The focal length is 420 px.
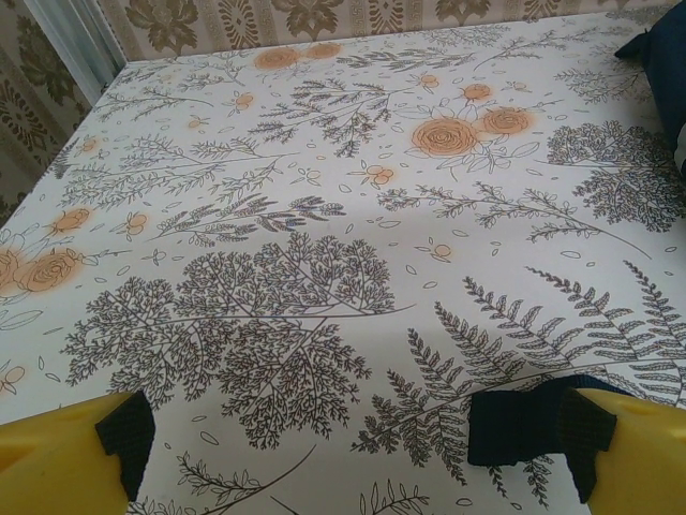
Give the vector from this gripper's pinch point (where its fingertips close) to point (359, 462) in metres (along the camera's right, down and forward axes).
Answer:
(0.003, 0.039, 0.055)

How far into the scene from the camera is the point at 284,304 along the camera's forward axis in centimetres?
19.6

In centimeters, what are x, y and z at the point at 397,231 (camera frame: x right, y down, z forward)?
(2.6, -1.4, 21.7)

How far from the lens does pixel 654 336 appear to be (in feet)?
0.541

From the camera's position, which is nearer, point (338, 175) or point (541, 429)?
point (541, 429)

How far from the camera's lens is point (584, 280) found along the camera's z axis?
0.185 metres

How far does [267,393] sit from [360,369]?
3.9 centimetres

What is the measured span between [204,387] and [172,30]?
37.9cm

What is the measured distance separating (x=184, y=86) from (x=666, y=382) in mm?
371

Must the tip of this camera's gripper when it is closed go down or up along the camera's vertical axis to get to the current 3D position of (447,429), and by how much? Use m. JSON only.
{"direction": "down", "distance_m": 0.028}

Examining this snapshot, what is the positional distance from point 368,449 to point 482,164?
0.168m

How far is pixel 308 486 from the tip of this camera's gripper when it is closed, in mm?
71

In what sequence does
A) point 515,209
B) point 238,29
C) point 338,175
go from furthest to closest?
point 238,29, point 338,175, point 515,209

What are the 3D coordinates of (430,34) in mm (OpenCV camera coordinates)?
(71, -190, 354)

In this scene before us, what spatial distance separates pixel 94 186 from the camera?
0.896 feet

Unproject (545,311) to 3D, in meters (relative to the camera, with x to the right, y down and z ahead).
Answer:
(0.085, 0.023, 0.178)

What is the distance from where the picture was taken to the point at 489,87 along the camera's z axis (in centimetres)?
29.2

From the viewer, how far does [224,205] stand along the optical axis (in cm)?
24.5

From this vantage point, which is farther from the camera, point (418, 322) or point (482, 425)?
point (418, 322)

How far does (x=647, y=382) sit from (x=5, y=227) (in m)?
0.346

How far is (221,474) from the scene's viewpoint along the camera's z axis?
0.151 metres

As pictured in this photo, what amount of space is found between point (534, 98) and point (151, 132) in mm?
272

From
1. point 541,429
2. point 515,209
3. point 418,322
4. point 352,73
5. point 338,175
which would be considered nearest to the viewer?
point 541,429

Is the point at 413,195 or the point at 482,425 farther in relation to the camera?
the point at 413,195

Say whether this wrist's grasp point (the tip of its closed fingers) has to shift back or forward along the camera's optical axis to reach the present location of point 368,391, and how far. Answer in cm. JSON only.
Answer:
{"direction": "forward", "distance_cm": 7.1}

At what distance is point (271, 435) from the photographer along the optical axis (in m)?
0.159

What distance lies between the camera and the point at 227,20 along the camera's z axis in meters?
0.398
